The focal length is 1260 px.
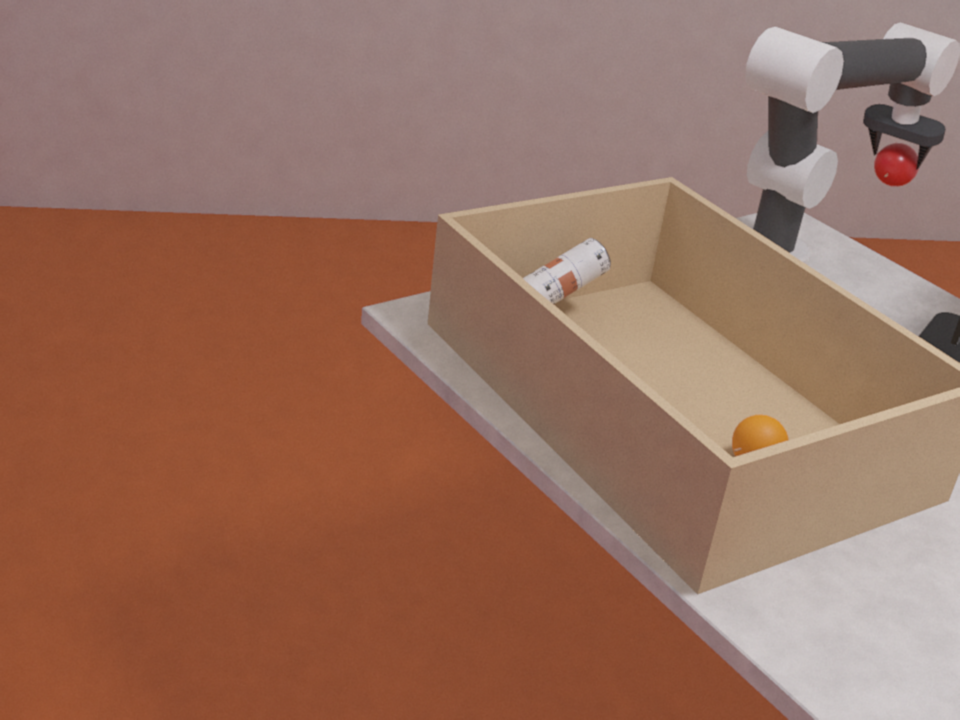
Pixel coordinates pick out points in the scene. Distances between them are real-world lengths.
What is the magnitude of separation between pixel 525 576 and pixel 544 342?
4.309 feet

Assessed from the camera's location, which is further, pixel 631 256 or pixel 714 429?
pixel 631 256

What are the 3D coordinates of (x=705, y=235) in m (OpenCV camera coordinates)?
(0.324, -0.179, 1.807)

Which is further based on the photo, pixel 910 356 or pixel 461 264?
pixel 461 264

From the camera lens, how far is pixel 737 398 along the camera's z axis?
167.8cm

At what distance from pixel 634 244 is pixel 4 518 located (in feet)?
5.208

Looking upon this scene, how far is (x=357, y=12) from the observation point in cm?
374.3

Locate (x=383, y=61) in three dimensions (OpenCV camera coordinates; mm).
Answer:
(-295, -912, 3835)

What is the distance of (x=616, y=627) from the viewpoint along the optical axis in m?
2.621

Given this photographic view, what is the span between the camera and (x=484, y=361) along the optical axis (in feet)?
5.387

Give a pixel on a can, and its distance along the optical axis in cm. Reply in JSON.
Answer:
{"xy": [571, 270], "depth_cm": 172.7}

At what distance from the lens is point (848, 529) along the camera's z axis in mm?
1442

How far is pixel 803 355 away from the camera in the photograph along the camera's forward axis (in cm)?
168.4

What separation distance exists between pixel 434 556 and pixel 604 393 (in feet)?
4.614

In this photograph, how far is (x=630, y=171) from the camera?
4150mm

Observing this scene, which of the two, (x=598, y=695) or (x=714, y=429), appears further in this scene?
(x=598, y=695)

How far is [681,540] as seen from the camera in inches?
53.11

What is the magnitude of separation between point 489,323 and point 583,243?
0.226m
